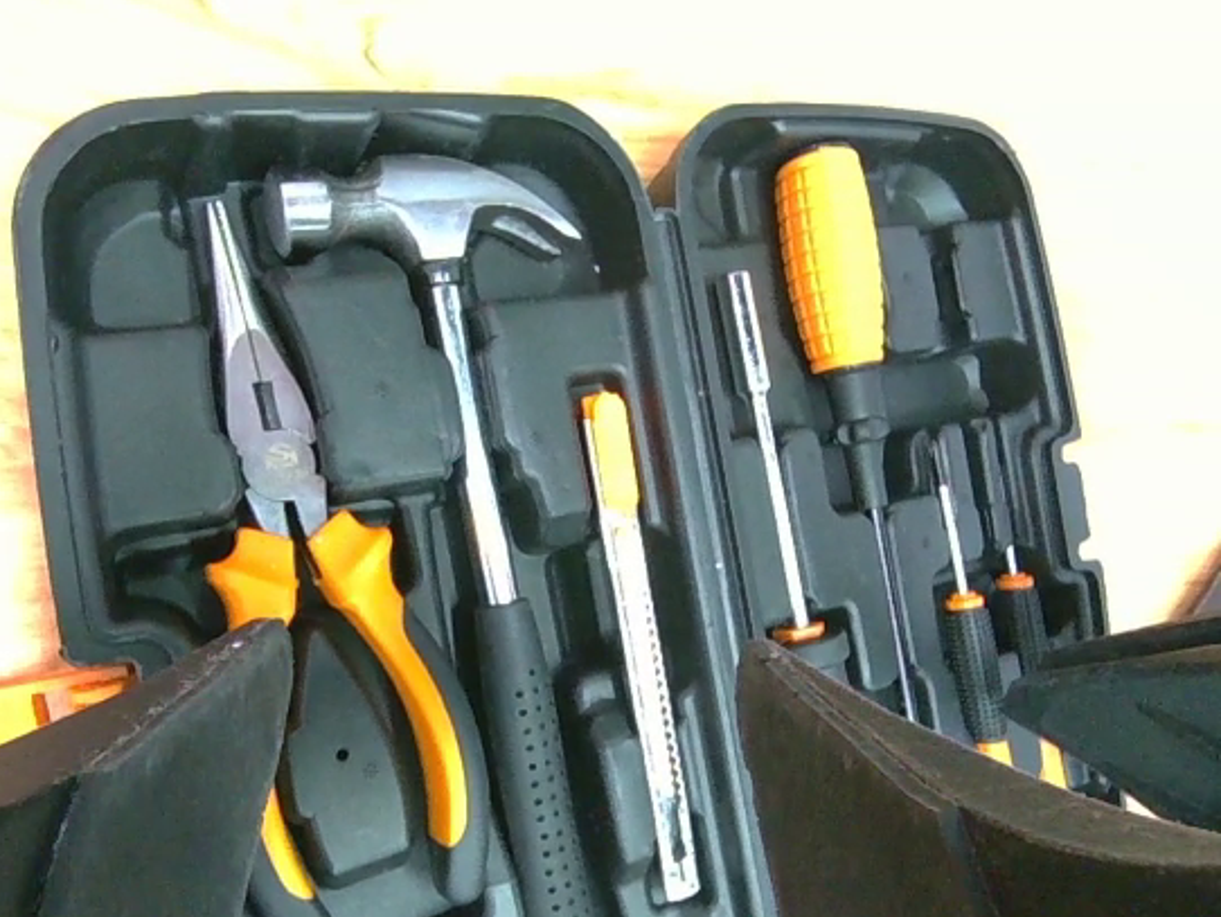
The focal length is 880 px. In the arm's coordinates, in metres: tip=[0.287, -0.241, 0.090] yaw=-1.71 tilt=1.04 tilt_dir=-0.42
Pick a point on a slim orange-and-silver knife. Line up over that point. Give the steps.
Slim orange-and-silver knife: pixel (636, 629)
Where the gripper would land: (414, 647)
Offset right in the image ~ 0.058 m
Offset up in the image ~ 0.005 m
Image right, in the arm's axes = (cos(yaw), sin(yaw)) = (cos(-1.71), sin(-1.71)) = (-0.139, -0.990)
Image up, in the arm's axes = (-sin(yaw), cos(yaw)) = (0.990, -0.139)
Move = offset right * image right + offset up * image up = 0.058 * (-0.139, -0.990) + 0.005 * (0.990, -0.139) = (-0.003, -0.058) m
Goal = tip + move = (0.287, -0.241) + (-0.003, -0.058) = (0.284, -0.299) m
Length of the move = sqrt((-0.003)**2 + (-0.058)**2) = 0.058 m
Lined up before the move (within 0.02 m)? 0.058 >= 0.02, so no
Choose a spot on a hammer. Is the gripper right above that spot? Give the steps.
Hammer: pixel (462, 370)
Where the gripper would land: (414, 647)
Offset right in the image ~ 0.009 m
Offset up in the image ~ 0.064 m
Image right, in the arm's axes = (cos(yaw), sin(yaw)) = (cos(-1.71), sin(-1.71)) = (-0.139, -0.990)
Image up, in the arm's axes = (-sin(yaw), cos(yaw)) = (0.990, -0.139)
Move = offset right * image right + offset up * image up = 0.009 * (-0.139, -0.990) + 0.064 * (0.990, -0.139) = (0.062, -0.018) m
Goal = tip + move = (0.287, -0.241) + (0.062, -0.018) = (0.349, -0.259) m
Length of the move = sqrt(0.062**2 + (-0.018)**2) = 0.065 m
Lined up (within 0.02 m)? 0.065 >= 0.02, so no
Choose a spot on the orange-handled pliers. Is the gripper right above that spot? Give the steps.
Orange-handled pliers: pixel (343, 636)
Where the gripper would land: (414, 647)
Offset right in the image ~ -0.014 m
Offset up in the image ~ 0.002 m
Image right, in the arm's axes = (cos(yaw), sin(yaw)) = (cos(-1.71), sin(-1.71)) = (-0.139, -0.990)
Image up, in the arm's axes = (-sin(yaw), cos(yaw)) = (0.990, -0.139)
Move = offset right * image right + offset up * image up = -0.014 * (-0.139, -0.990) + 0.002 * (0.990, -0.139) = (0.004, 0.014) m
Goal = tip + move = (0.287, -0.241) + (0.004, 0.014) = (0.291, -0.227) m
Length of the move = sqrt(0.004**2 + 0.014**2) = 0.015 m
Lined up (within 0.02 m)? 0.015 < 0.02, so yes
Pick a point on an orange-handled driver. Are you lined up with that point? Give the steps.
Orange-handled driver: pixel (834, 230)
Where the gripper would land: (414, 647)
Offset right in the image ~ 0.116 m
Offset up in the image ~ 0.118 m
Image right, in the arm's axes = (cos(yaw), sin(yaw)) = (cos(-1.71), sin(-1.71)) = (-0.139, -0.990)
Image up, in the arm's axes = (-sin(yaw), cos(yaw)) = (0.990, -0.139)
Move = offset right * image right + offset up * image up = 0.116 * (-0.139, -0.990) + 0.118 * (0.990, -0.139) = (0.101, -0.131) m
Goal = tip + move = (0.287, -0.241) + (0.101, -0.131) = (0.388, -0.372) m
Length of the move = sqrt(0.101**2 + (-0.131)**2) = 0.165 m
Lined up (within 0.02 m)? 0.165 >= 0.02, so no
